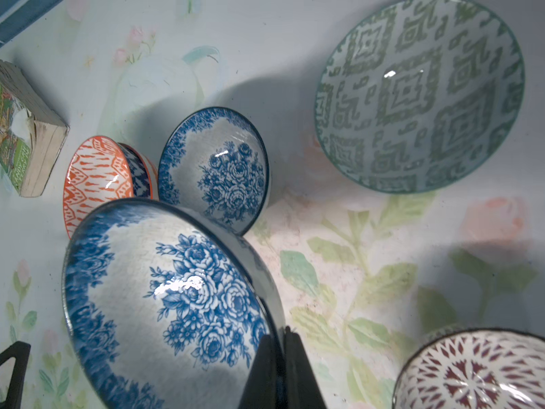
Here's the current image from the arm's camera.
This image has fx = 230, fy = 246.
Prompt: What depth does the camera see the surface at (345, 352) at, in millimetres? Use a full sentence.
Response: From where the picture was taken, the surface at (345, 352) is about 212 millimetres away.

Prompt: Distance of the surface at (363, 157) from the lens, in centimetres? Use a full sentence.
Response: Measured from the camera, the surface at (363, 157) is 19.5 centimetres away.

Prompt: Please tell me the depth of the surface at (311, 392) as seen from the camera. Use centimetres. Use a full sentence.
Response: In camera coordinates, the surface at (311, 392) has a depth of 6.1 centimetres.

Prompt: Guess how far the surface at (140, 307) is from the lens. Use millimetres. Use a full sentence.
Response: The camera is separated from the surface at (140, 307) by 135 millimetres.

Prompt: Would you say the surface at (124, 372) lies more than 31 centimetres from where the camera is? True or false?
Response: False.

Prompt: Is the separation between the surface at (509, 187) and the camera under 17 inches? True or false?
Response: True.

